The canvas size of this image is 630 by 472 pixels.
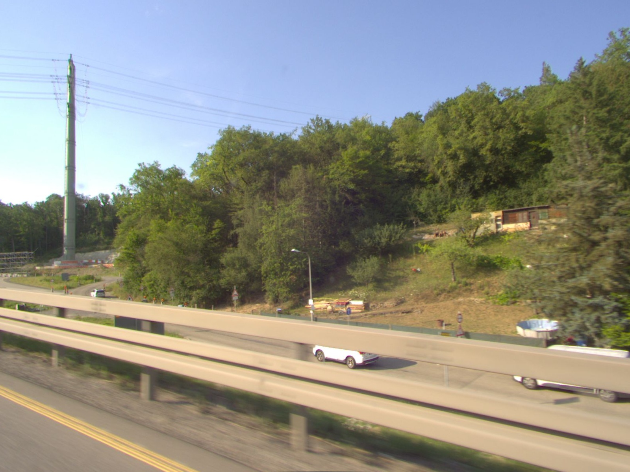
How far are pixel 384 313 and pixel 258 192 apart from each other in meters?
27.5

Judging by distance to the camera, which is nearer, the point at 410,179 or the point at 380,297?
the point at 380,297

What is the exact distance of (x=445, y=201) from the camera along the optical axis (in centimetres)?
5889

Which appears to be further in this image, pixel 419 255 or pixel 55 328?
pixel 419 255

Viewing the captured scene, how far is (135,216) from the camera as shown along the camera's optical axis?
69409 millimetres

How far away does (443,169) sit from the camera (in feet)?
188

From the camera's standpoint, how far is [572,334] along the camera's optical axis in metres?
19.3

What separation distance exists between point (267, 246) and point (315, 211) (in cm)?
816

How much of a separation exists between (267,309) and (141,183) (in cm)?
3791

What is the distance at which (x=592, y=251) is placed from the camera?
2035cm

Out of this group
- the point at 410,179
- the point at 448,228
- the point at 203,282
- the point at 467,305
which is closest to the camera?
the point at 467,305

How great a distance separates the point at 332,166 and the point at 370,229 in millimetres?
15285

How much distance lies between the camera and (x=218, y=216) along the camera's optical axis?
226ft

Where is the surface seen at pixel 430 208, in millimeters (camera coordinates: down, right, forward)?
(-4070, 17595, 58931)

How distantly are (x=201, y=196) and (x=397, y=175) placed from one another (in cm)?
3762

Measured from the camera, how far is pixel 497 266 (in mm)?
40376

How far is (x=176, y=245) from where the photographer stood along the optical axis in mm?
50982

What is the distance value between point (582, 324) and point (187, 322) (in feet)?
119

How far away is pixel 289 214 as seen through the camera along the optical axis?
172 feet

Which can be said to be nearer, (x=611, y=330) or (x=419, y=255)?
(x=611, y=330)

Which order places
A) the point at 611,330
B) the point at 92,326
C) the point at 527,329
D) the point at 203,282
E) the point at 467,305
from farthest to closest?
the point at 203,282
the point at 92,326
the point at 467,305
the point at 527,329
the point at 611,330

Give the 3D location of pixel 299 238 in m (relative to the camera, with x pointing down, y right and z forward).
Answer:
(0.29, -1.87, 45.01)

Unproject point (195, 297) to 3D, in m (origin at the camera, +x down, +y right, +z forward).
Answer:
(7.44, -14.91, 48.35)
